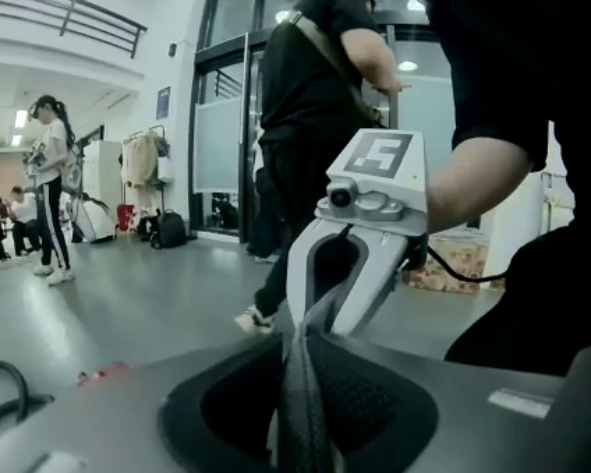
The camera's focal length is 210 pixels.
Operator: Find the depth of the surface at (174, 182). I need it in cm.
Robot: 243.7 cm
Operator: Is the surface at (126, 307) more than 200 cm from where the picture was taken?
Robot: No
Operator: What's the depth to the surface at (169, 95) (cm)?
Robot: 221.7 cm
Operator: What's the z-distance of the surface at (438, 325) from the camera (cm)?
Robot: 106.3 cm
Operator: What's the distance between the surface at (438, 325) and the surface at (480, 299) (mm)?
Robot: 618 mm
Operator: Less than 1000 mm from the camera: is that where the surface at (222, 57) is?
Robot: No
